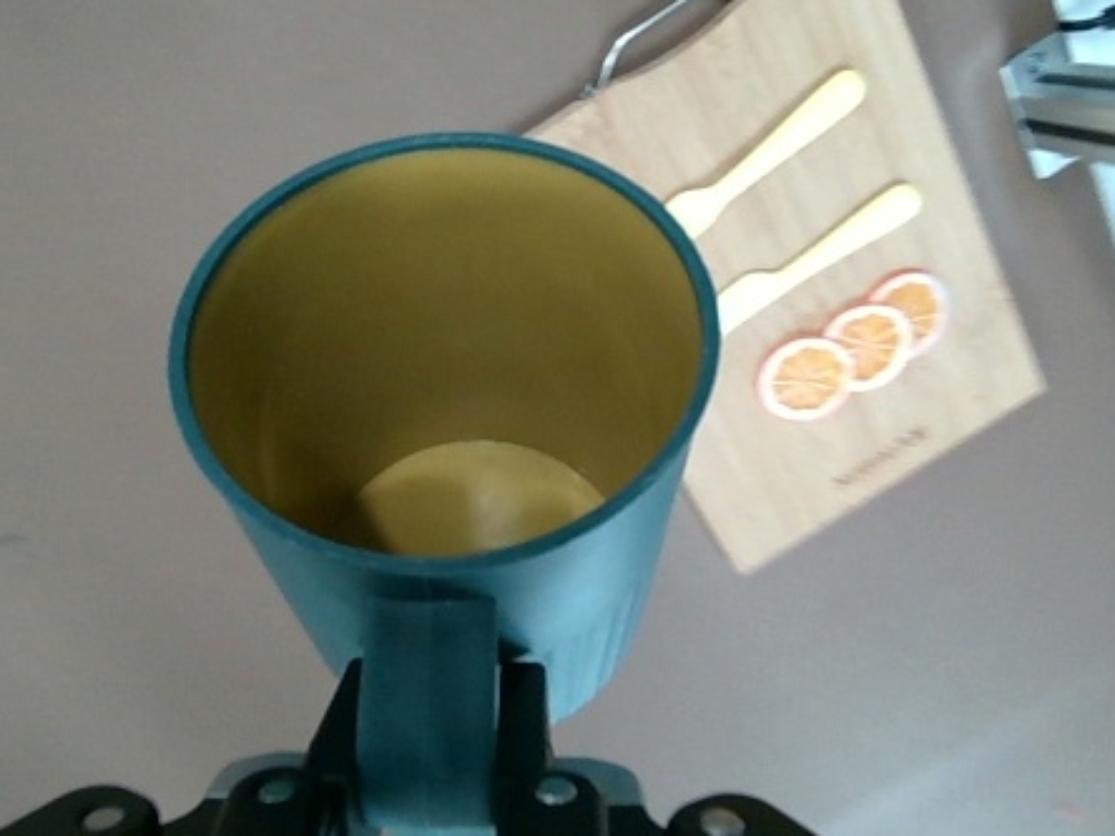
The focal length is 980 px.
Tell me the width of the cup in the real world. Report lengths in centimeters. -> 6.9 centimetres
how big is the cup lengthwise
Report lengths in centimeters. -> 10.2 centimetres
